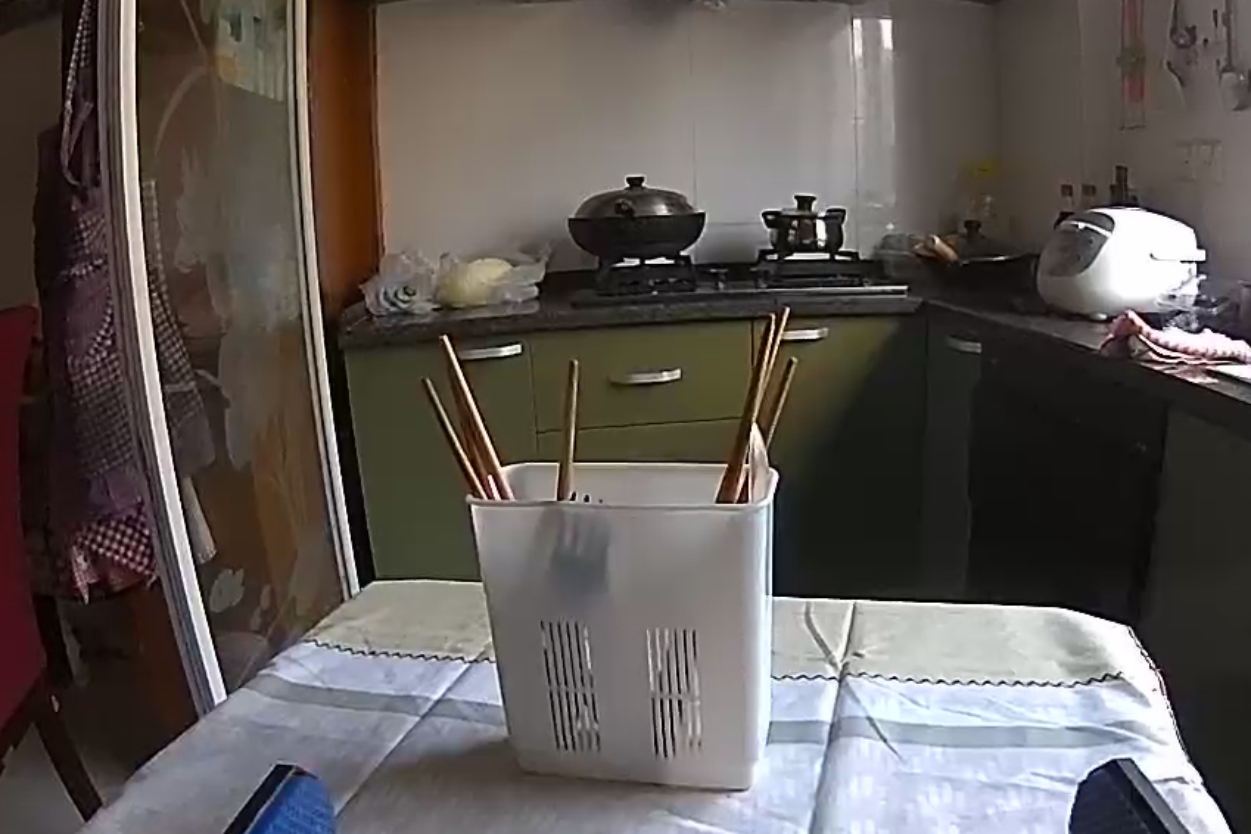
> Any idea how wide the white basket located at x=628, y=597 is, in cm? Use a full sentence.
The width across the white basket located at x=628, y=597 works out to 13.6 cm.
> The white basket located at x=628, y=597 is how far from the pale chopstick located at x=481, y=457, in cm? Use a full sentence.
In the real scene, the pale chopstick located at x=481, y=457 and the white basket located at x=628, y=597 are separated by 9.8 cm, point to point.
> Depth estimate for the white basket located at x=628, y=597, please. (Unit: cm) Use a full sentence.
Looking through the camera, the white basket located at x=628, y=597 is about 41.7 cm away.
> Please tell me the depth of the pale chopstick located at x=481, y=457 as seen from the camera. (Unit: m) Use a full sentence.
The pale chopstick located at x=481, y=457 has a depth from the camera of 0.429 m.
